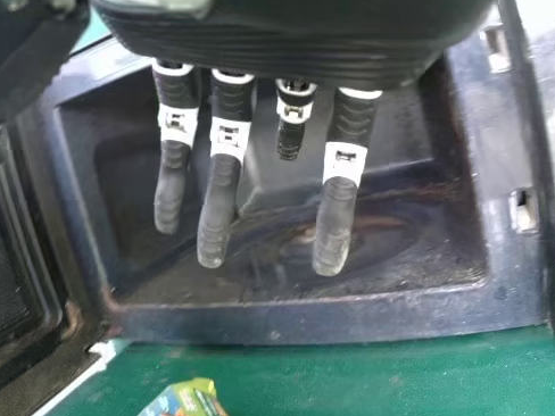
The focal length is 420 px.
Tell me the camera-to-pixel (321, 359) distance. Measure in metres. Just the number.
0.260
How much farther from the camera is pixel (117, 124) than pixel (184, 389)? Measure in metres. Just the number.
0.161
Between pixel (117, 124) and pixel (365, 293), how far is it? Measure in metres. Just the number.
0.256
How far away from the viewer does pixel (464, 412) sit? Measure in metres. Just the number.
0.181
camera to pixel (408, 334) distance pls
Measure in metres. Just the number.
0.238
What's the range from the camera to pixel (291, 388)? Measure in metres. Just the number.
0.242
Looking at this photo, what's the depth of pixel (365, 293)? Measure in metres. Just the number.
0.248
